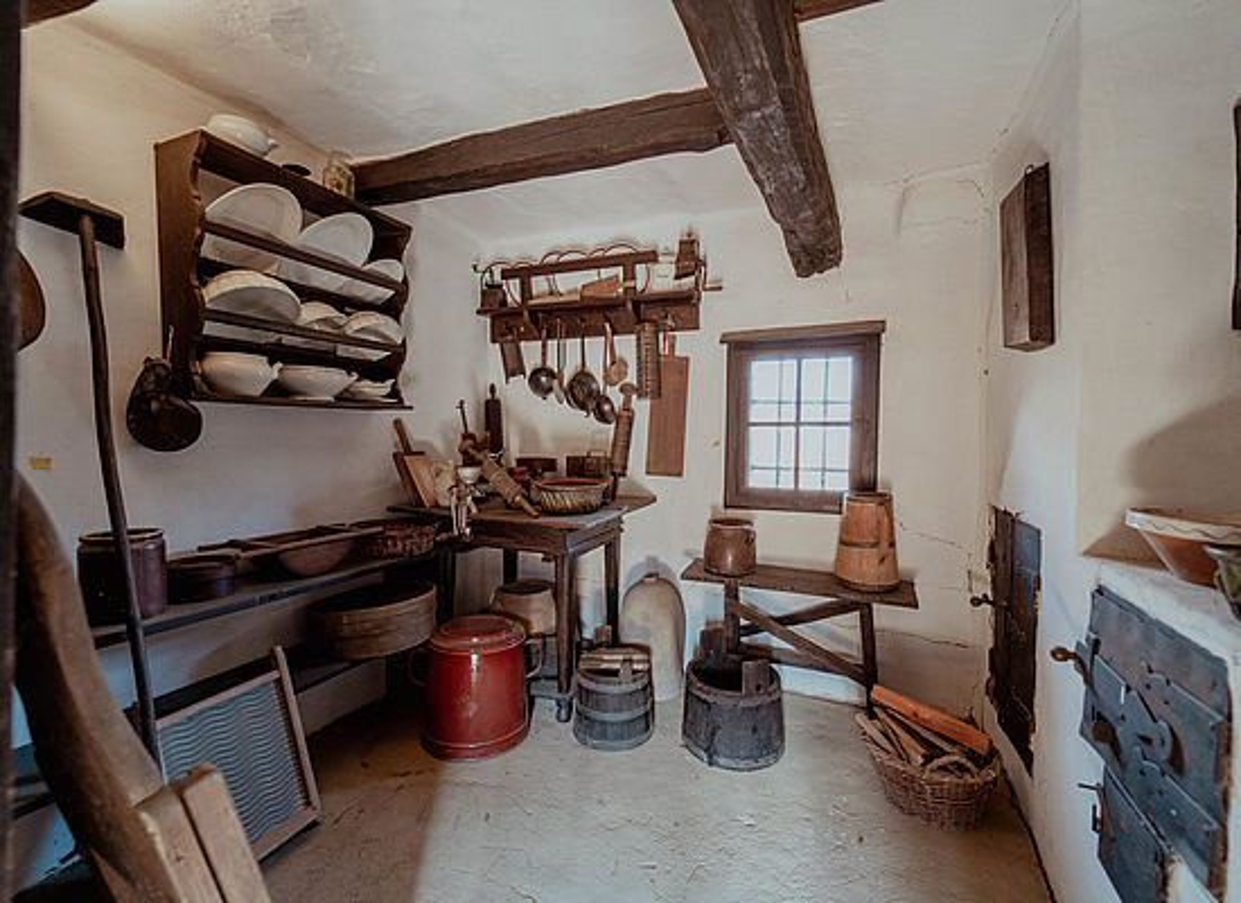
1. I'm about to grab the red metal canister. How wide is it? In feet, please.
1.1
2. What length does the red metal canister have? In feet, please.
1.6
3. Tell me which of the woven basket at (935,791) and the red metal canister sits nearer to the lens.
woven basket
